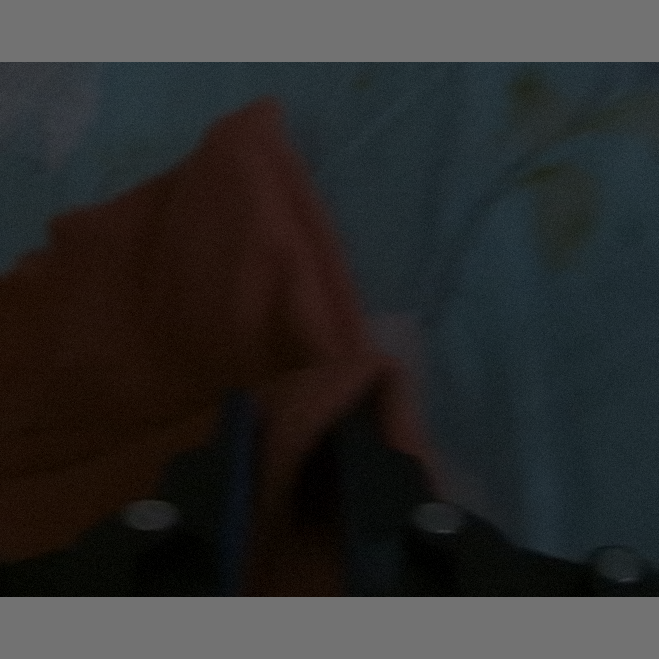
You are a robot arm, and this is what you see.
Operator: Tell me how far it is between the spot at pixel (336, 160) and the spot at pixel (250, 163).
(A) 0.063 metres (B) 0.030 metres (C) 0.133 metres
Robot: (B) 0.030 metres
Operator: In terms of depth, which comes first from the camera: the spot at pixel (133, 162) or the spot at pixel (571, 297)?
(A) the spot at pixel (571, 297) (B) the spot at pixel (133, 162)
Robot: (A) the spot at pixel (571, 297)
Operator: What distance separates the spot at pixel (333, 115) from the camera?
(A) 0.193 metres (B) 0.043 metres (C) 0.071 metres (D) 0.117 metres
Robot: (A) 0.193 metres
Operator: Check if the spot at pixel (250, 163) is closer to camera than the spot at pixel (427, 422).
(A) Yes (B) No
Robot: (B) No
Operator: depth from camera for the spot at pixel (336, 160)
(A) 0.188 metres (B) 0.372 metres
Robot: (A) 0.188 metres
